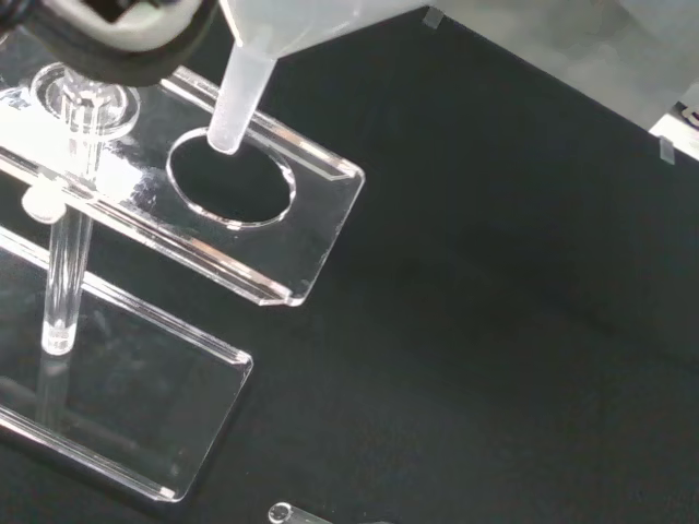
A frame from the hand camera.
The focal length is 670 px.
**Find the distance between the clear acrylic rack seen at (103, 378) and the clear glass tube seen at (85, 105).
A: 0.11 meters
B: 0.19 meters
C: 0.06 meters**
B

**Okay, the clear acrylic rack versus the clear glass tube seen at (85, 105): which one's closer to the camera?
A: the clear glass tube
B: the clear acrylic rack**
A

